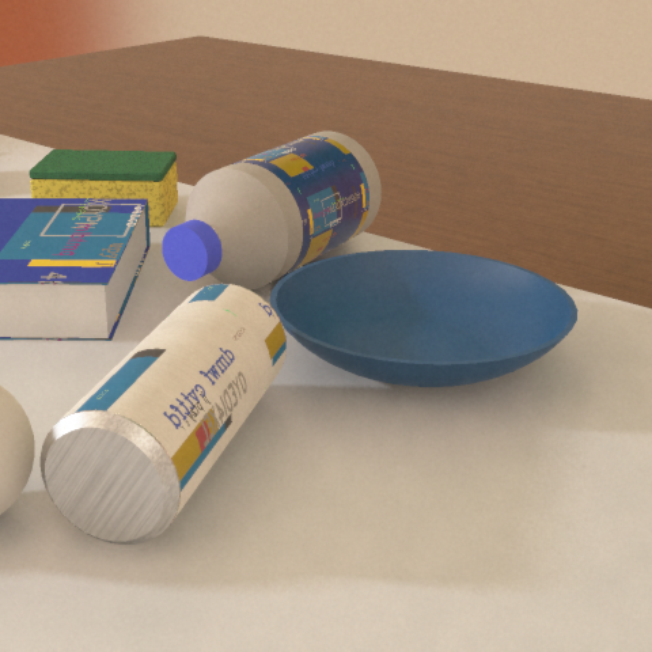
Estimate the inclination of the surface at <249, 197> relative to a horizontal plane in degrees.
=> About 47°.
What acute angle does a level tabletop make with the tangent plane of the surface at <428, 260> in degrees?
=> About 55°.
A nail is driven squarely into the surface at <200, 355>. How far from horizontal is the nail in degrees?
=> About 62°.
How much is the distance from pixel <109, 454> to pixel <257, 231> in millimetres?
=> About 235 millimetres.
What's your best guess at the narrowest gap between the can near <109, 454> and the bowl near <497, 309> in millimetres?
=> About 8 millimetres.
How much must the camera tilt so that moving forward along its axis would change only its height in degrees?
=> About 67°.
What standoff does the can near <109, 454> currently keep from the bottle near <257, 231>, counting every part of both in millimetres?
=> About 73 millimetres.
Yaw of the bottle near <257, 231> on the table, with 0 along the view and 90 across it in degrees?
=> About 30°.
